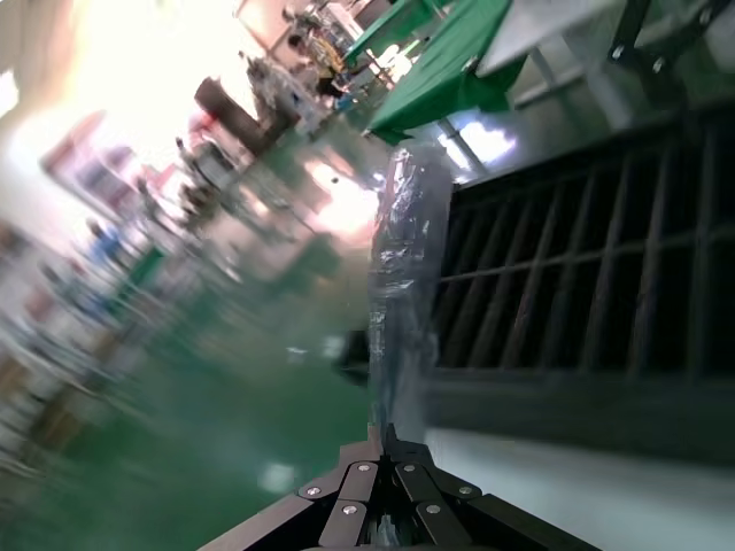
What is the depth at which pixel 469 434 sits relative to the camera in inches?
22.48

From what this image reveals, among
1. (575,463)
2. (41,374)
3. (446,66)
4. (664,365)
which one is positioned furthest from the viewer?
(41,374)

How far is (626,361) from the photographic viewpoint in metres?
0.39

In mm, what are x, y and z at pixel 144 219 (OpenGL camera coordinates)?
(-3119, 758, -6351)

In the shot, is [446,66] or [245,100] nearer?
[446,66]

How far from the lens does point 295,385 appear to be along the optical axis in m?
2.73

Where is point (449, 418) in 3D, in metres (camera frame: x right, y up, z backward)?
(0.105, -0.180, -0.557)

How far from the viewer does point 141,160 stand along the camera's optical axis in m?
6.35

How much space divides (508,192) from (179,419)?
3640 mm

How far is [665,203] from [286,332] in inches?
117.17

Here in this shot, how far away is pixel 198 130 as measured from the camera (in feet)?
21.56

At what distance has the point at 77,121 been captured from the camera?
19.481ft

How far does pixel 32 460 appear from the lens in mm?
5285

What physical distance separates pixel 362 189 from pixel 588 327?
3.47 meters

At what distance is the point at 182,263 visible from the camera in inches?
253.11

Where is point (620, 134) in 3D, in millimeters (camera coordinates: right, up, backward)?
(287, 155, -501)

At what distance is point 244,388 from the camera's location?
10.415 ft

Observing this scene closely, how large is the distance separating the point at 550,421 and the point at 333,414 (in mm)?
2005

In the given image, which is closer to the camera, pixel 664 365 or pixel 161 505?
pixel 664 365

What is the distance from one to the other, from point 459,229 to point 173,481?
3.11m

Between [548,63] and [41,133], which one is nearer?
[548,63]

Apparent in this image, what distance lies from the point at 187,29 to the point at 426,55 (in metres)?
5.59

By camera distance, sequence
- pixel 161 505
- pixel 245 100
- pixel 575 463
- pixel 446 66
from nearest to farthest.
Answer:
1. pixel 575 463
2. pixel 446 66
3. pixel 161 505
4. pixel 245 100
